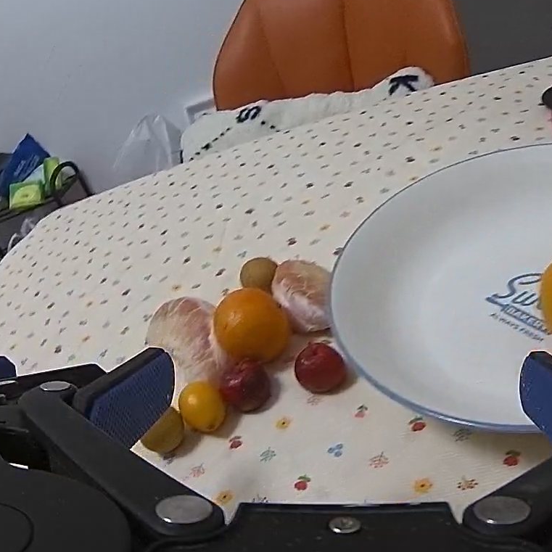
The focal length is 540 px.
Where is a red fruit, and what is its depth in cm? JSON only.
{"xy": [318, 365], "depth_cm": 25.3}
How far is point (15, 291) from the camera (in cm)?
47.2
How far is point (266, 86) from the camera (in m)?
0.932
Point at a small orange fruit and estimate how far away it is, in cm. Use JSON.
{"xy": [249, 326], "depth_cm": 26.9}
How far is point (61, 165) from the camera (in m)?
1.808
